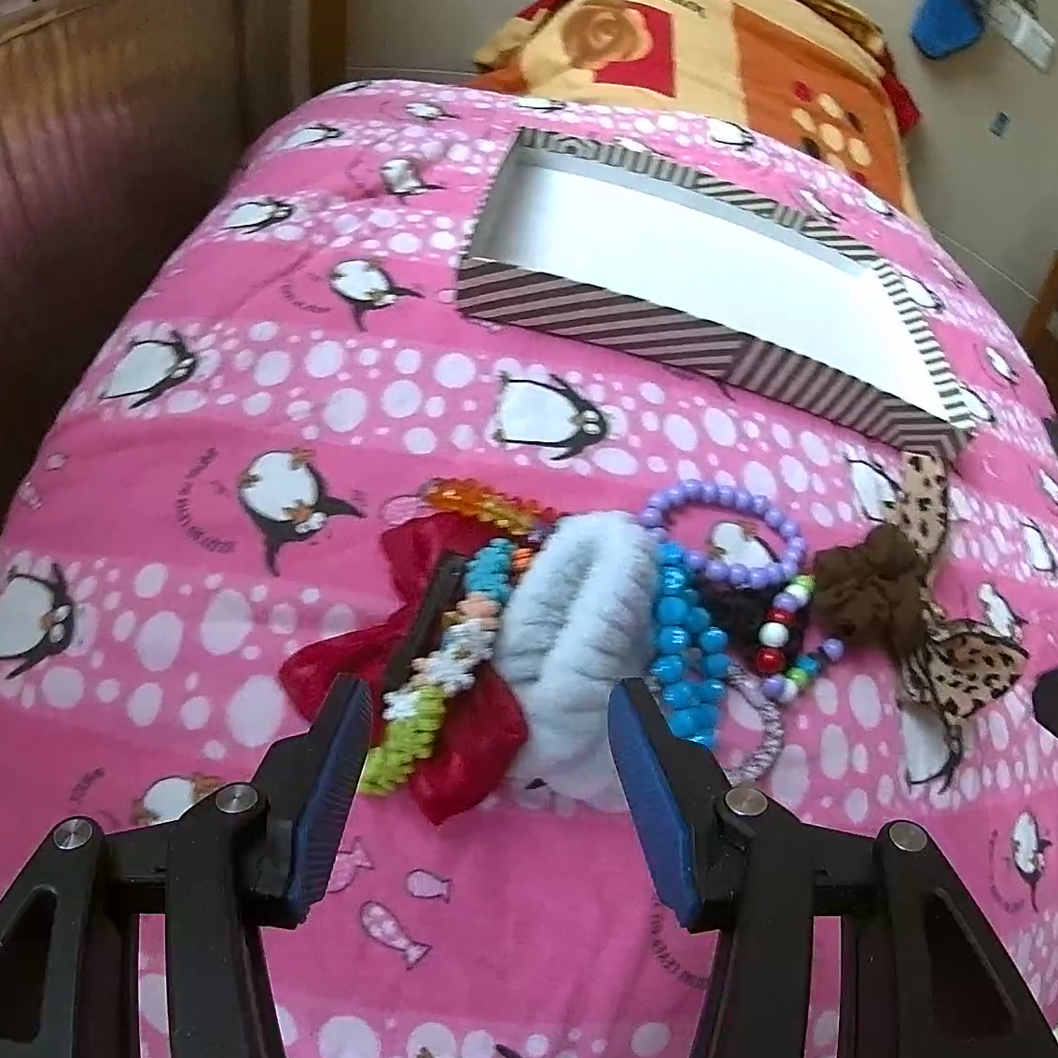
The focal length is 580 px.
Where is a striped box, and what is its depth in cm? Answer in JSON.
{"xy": [502, 292], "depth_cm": 26.1}
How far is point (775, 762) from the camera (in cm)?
18.5
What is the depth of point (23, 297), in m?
0.275
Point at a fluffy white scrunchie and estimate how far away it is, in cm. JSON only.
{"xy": [575, 624], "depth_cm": 15.3}
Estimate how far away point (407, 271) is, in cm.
29.2
